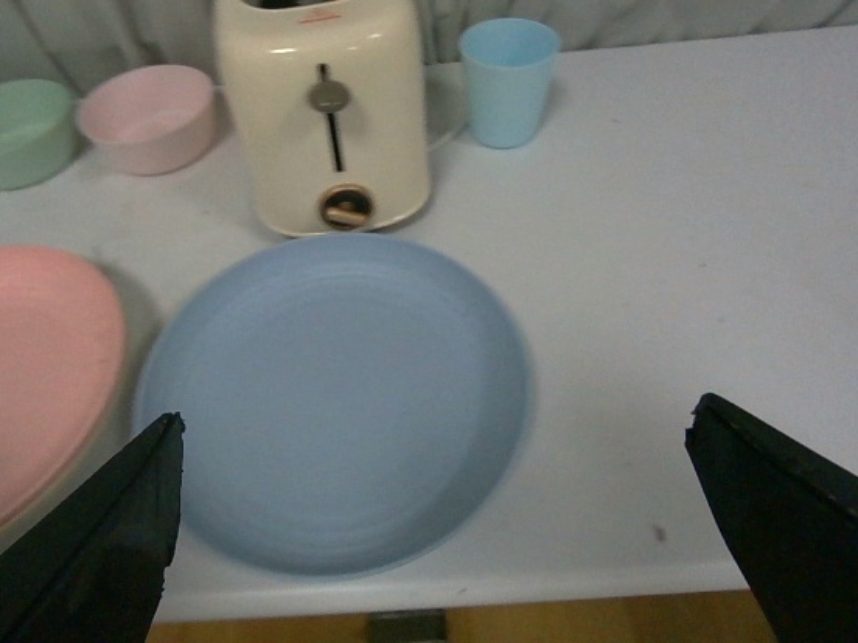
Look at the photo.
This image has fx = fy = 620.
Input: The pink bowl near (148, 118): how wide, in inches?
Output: 4.6 in
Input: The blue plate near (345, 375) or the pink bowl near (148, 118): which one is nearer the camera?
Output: the blue plate
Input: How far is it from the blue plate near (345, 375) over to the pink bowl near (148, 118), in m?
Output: 0.346 m
